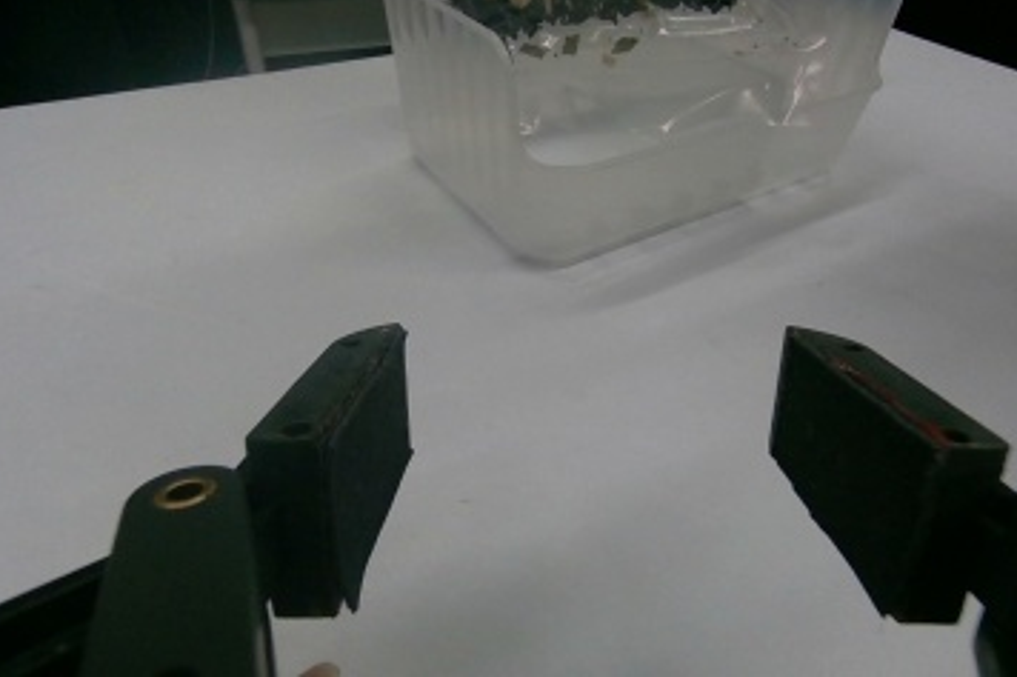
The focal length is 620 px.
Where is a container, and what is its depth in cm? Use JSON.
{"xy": [601, 127], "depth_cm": 36.9}
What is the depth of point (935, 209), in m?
0.335
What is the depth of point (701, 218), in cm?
30.7
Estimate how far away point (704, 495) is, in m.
0.194
